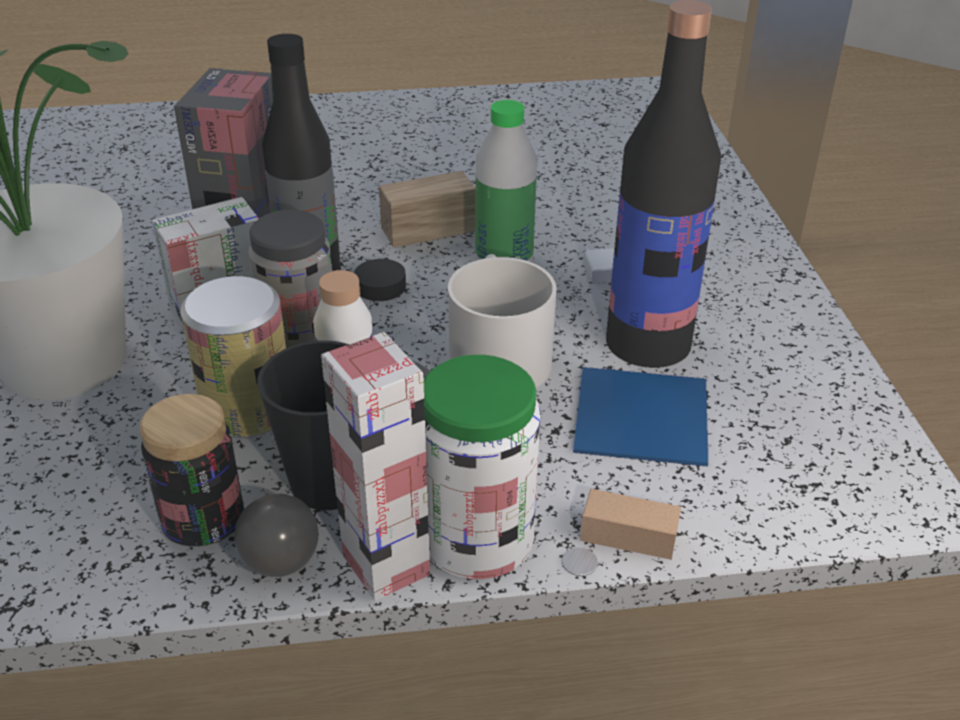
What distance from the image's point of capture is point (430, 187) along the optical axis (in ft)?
3.553

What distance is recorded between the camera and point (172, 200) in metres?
1.159

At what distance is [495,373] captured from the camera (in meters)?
0.704

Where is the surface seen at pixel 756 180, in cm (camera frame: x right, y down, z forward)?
(57.0, -37.0, 224.4)

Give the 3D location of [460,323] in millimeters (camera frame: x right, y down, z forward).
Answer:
(-16, -30, 881)

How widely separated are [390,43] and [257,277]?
254.6 centimetres

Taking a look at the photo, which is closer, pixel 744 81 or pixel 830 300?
pixel 830 300

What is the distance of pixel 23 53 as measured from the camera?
125.86 inches

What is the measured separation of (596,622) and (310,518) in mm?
929

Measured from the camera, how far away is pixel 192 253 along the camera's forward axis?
0.928 m

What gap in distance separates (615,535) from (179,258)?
0.438m

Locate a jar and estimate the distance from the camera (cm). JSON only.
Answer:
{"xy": [191, 469], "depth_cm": 72.3}

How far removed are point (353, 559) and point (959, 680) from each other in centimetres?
110.9

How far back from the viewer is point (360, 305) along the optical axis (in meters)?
0.842

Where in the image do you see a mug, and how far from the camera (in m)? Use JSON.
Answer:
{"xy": [503, 297], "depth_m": 0.950}

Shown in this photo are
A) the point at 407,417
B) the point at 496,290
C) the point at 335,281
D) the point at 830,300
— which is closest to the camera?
the point at 407,417

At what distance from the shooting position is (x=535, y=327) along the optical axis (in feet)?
2.869

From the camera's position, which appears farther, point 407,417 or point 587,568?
point 587,568

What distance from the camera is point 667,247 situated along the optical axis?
2.831 feet
